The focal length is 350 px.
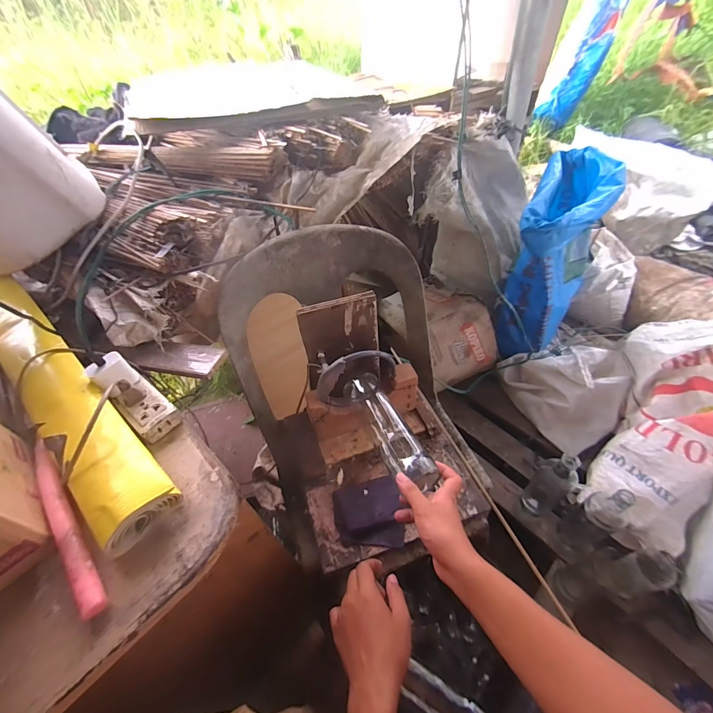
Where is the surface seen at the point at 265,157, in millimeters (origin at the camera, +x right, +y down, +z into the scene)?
(-176, -382, 676)

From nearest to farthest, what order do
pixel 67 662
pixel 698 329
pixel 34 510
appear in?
pixel 67 662 < pixel 34 510 < pixel 698 329

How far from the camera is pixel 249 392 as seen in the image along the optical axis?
2.205ft

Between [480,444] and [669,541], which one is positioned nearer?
[669,541]

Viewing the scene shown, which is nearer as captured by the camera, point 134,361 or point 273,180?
point 134,361

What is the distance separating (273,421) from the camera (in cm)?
74.0

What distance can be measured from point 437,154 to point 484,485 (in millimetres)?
964

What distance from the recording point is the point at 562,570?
772 millimetres

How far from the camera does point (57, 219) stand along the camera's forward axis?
0.58m

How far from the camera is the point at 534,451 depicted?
3.297ft

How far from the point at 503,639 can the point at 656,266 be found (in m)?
1.69

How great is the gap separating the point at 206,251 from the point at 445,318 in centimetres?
68.7

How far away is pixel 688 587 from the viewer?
2.252 feet

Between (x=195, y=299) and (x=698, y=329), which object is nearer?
(x=195, y=299)

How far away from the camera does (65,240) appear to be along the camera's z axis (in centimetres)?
60.6

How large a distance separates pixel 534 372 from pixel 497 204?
22.66 inches

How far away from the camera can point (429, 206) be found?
1.09 m

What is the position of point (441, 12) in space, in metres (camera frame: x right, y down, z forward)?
(0.245, -0.987, 1.010)

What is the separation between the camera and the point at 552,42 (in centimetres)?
120.6

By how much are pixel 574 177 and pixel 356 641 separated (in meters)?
1.34

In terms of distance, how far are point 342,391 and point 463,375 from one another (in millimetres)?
592

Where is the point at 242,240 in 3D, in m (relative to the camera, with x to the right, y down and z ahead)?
(-0.217, -0.222, 0.670)

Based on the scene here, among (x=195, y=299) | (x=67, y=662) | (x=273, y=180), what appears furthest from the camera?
(x=273, y=180)
